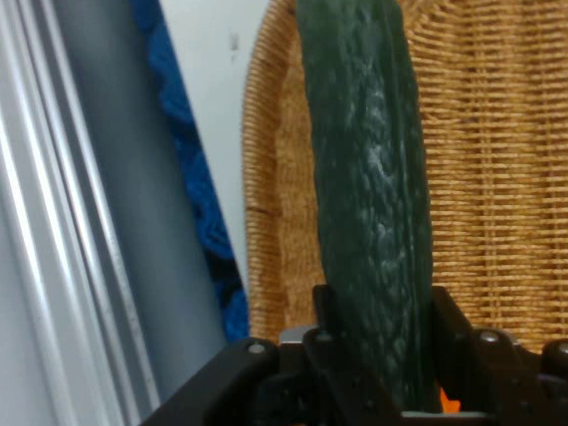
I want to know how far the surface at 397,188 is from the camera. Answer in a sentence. As far as I can tell, the surface at 397,188 is 15.3 centimeters from the camera.
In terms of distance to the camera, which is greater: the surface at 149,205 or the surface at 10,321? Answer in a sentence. Checking the surface at 149,205 against the surface at 10,321, the farther from the camera turns out to be the surface at 149,205.
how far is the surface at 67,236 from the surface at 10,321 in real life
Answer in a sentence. Measured point to point, the surface at 10,321 and the surface at 67,236 are 8.0 centimeters apart.
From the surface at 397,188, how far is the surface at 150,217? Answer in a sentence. A straight line from the surface at 397,188 to the surface at 150,217 would be 48.5 centimeters long.
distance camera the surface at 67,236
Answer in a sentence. Measured from the camera, the surface at 67,236 is 49.6 centimeters away.
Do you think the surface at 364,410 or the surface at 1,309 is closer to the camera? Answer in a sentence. Comparing the surface at 364,410 with the surface at 1,309, the nearer to the camera is the surface at 364,410.
